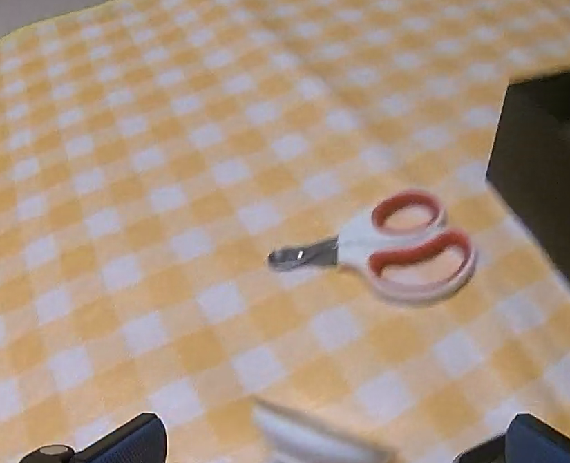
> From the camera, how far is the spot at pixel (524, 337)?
21.8 cm
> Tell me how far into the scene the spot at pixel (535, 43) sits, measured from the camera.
36.5 cm
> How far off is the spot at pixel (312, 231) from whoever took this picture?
27.1 cm
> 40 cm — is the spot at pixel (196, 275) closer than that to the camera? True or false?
True
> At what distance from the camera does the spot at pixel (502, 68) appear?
34.8 cm
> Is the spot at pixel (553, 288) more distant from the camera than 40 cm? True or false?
False
